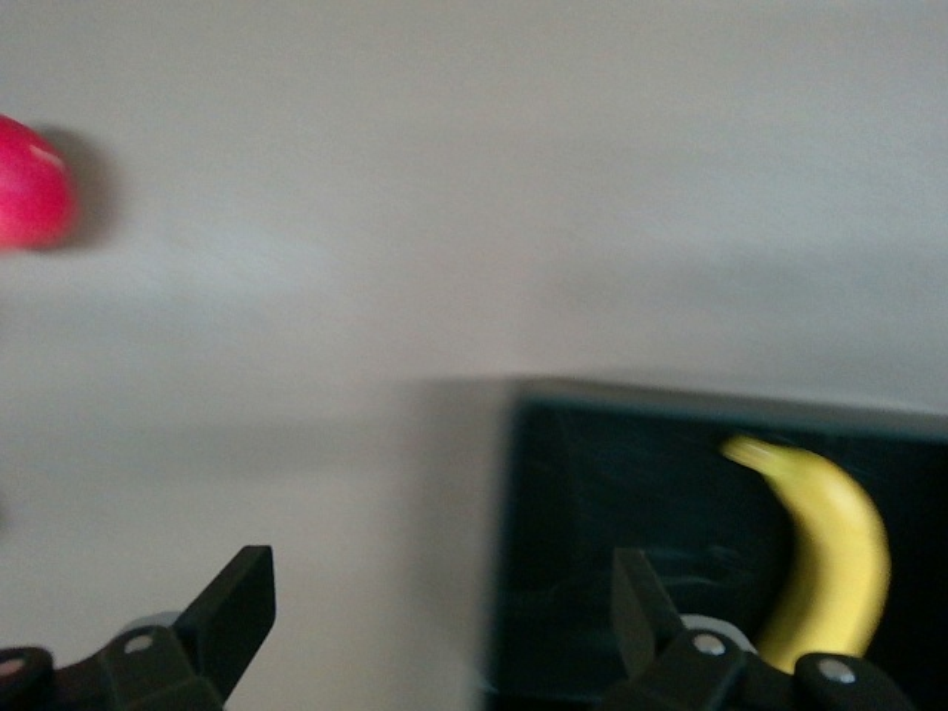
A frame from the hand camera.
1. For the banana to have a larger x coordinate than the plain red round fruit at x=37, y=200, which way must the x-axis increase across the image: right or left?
Right.
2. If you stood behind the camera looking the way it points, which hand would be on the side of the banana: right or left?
Right.
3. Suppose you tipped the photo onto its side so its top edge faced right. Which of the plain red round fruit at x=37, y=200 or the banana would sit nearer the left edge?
The banana.
